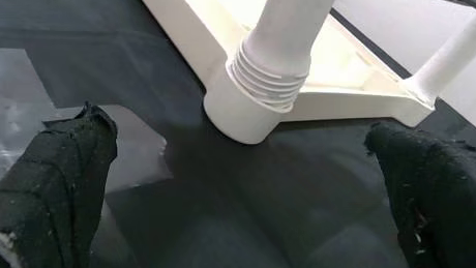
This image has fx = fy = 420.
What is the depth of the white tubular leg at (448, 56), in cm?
50.1
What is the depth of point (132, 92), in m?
0.271
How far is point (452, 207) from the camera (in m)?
0.073
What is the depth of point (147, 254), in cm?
18.3
